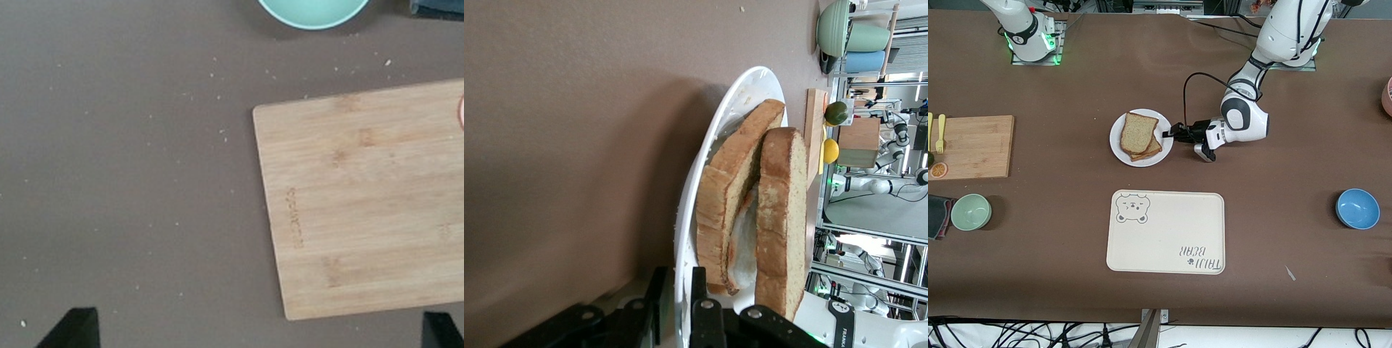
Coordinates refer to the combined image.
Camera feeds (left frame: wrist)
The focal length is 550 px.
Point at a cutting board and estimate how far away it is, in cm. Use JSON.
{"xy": [420, 185], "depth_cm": 56.1}
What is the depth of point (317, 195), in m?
0.566
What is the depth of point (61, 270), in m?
0.608
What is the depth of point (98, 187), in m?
0.587
